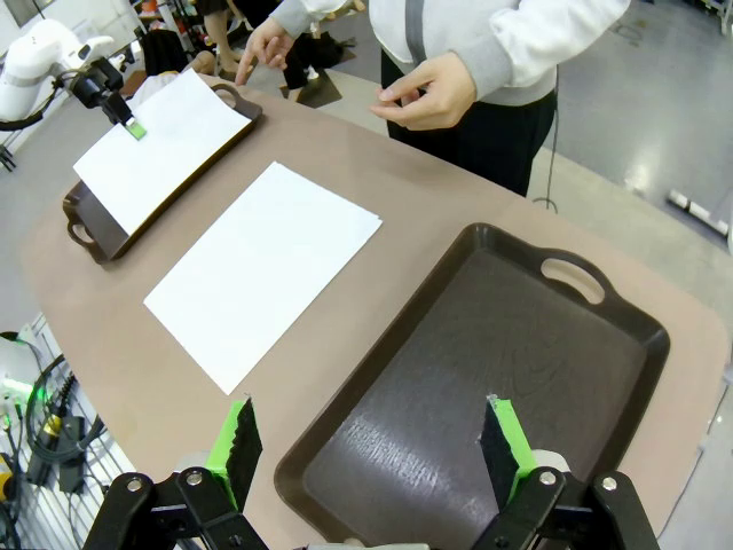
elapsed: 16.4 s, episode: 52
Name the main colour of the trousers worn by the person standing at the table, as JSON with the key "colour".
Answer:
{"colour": "black"}
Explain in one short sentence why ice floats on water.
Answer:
Ice floats because it is less dense than liquid water.
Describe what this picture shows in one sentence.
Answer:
A gripper's jaws hang over a tan table holding two dark brown trays and white paper, while a person stands at the far side and a white robot arm reaches in from the left.
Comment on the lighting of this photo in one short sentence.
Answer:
The scene is brightly and fairly evenly lit.
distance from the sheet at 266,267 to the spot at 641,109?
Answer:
Roughly 88.6 inches.
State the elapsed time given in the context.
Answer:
16.4 s
